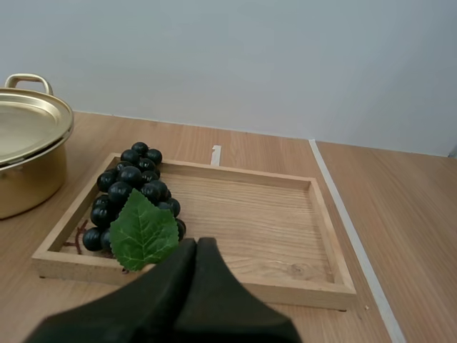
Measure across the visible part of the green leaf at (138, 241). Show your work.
True size ≈ 5.1 cm
Opposite edges: (123, 266), (160, 209)
Size in pixels = √((160 - 123)² + (266 - 209)²) = 68 px
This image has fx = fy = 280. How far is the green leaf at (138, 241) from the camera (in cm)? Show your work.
Distance from the camera = focal length · true size / size in pixels = 280 · 5.1 / 68 = 21.0 cm
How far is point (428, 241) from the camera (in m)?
0.32
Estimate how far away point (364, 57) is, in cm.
41.4
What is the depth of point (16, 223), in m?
0.27
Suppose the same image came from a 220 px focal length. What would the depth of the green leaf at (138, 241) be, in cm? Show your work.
Distance from the camera = focal length · true size / size in pixels = 220 · 5.1 / 68 = 16.5 cm
